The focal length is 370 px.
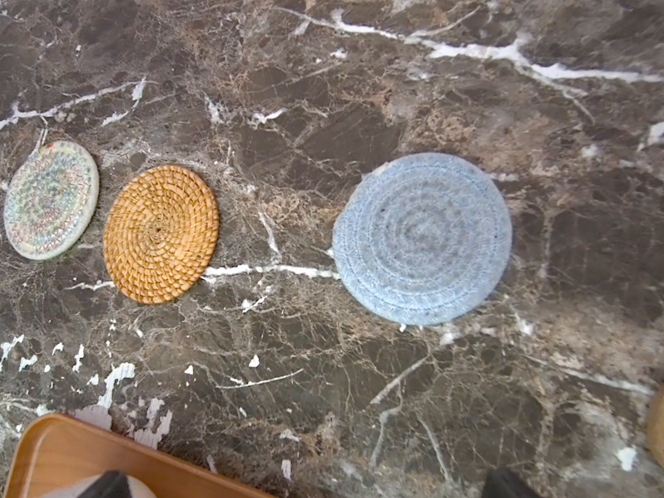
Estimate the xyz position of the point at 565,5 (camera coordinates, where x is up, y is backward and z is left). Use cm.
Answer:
(14.6, -26.5, -14.9)

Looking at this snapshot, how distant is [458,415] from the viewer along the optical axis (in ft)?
0.722

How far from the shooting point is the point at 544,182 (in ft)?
0.793

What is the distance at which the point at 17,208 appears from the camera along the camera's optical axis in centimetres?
32.7

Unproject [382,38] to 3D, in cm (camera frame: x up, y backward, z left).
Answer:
(14.4, -29.0, -3.5)

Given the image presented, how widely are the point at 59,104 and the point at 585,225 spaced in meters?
0.447

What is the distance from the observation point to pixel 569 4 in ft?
0.869

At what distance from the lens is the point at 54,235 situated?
310 millimetres

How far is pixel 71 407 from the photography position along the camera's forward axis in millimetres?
277

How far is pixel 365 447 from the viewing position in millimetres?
226

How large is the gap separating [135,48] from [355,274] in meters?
0.293

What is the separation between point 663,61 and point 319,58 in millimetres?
215

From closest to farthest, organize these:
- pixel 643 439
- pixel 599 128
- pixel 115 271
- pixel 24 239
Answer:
pixel 643 439
pixel 599 128
pixel 115 271
pixel 24 239

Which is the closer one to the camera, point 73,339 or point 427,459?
point 427,459

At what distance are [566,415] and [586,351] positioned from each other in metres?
0.035

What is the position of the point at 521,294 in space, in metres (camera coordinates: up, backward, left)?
(-0.027, -0.229, -0.111)

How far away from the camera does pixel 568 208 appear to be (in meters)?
0.235

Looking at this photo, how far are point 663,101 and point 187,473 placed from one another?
0.369 metres

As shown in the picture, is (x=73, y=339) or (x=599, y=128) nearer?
(x=599, y=128)

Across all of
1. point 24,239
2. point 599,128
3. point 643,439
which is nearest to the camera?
point 643,439

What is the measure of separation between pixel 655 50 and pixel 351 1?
0.198m

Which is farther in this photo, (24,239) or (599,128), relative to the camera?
(24,239)

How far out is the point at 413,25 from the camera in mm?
286
